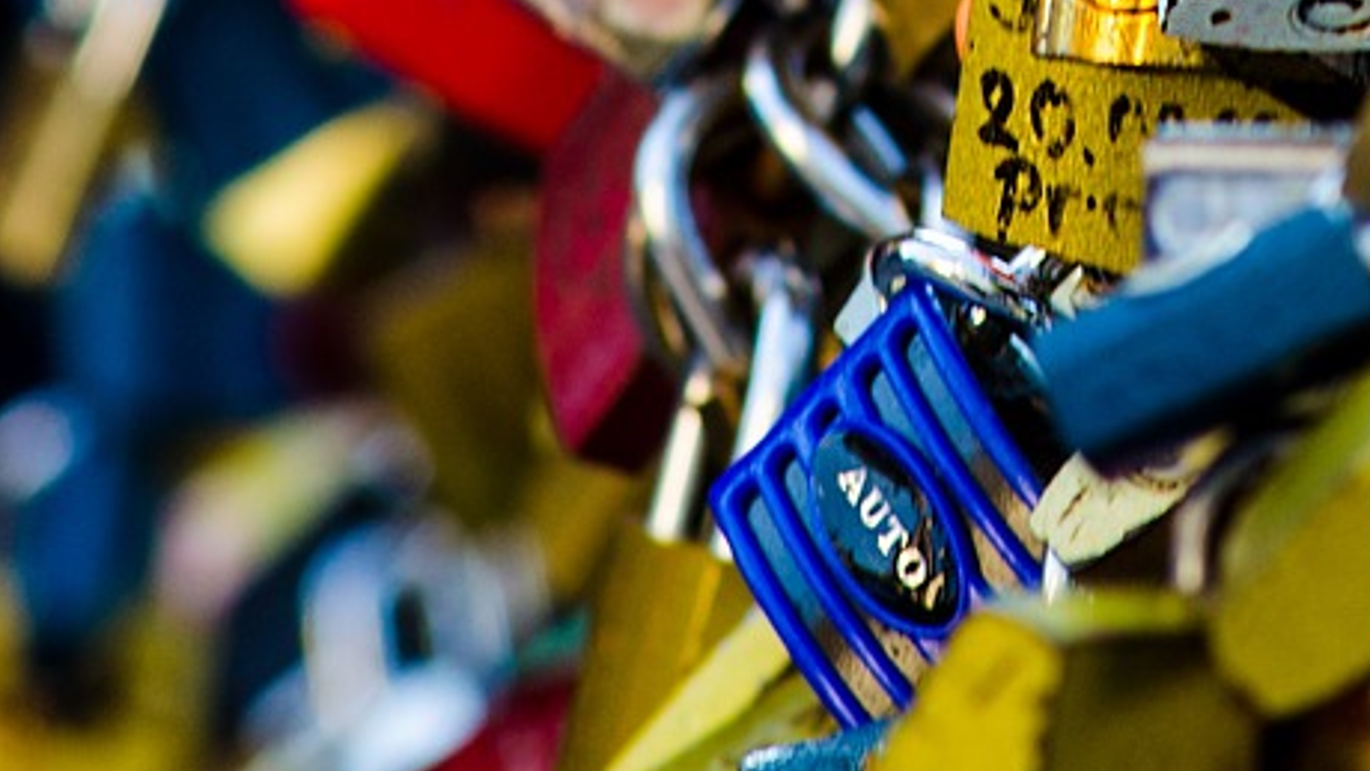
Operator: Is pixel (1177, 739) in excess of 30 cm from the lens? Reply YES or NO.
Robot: YES
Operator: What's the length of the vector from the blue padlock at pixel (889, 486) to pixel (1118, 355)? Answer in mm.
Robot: Straight line: 74 mm.
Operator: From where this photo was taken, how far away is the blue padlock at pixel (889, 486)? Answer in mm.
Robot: Around 620 mm.
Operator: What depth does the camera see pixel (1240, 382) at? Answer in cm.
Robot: Roughly 55 cm.
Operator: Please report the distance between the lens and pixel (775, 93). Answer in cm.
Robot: Somewhere near 68 cm.
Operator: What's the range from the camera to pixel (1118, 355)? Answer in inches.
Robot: Roughly 22 in.
